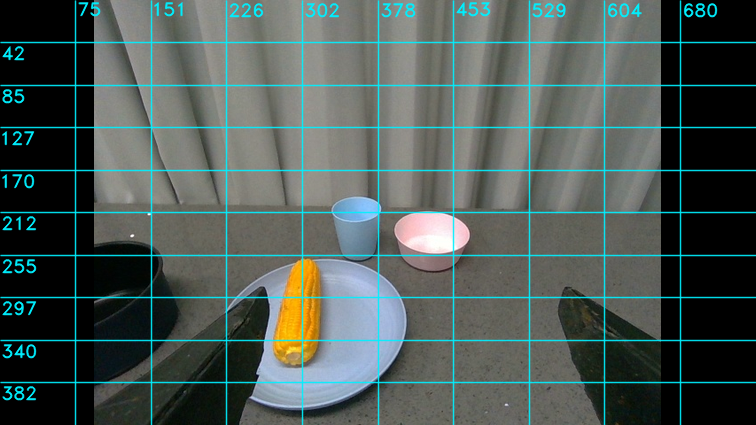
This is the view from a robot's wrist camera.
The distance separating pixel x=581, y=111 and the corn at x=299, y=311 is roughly 58.6 cm.
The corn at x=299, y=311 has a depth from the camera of 40.5 cm.
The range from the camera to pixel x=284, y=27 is 57.1 cm.
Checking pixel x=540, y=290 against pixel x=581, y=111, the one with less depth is pixel x=540, y=290.
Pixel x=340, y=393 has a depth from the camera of 36.2 cm.
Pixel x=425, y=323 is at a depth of 45.7 cm.
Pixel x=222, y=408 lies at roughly 7.7 cm from the camera.
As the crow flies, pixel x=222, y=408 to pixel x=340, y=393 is 31.9 cm.
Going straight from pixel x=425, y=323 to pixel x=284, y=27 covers 50.9 cm.
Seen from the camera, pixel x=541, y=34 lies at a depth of 56.7 cm.
